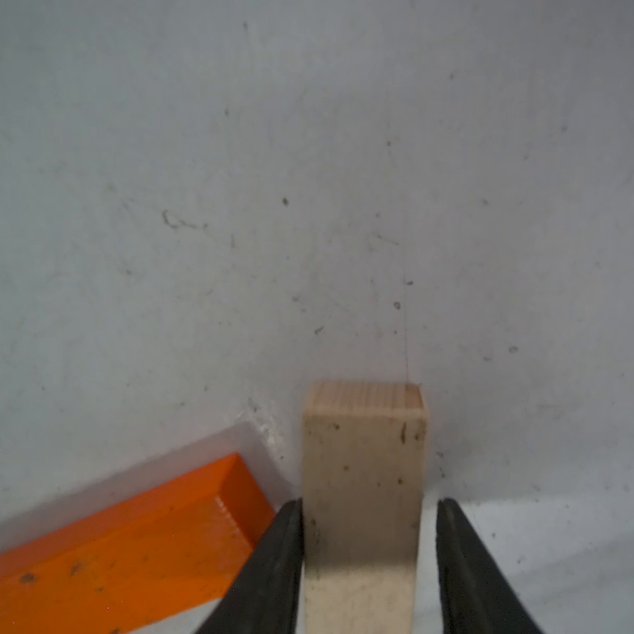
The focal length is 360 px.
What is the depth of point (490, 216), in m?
0.080
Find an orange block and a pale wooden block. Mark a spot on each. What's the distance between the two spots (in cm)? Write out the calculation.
Orange block: at (134, 564), depth ≈ 9.0 cm
Pale wooden block: at (364, 421), depth ≈ 7.8 cm
Offset across the image ≈ 6.9 cm
Depth offset = 9.0 − 7.8 = 1.2 cm
Total distance = √(offset across the image² + depth offset²) = √(6.9² + 1.2²) = 7.0 cm
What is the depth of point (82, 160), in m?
0.076
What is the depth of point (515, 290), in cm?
8.5
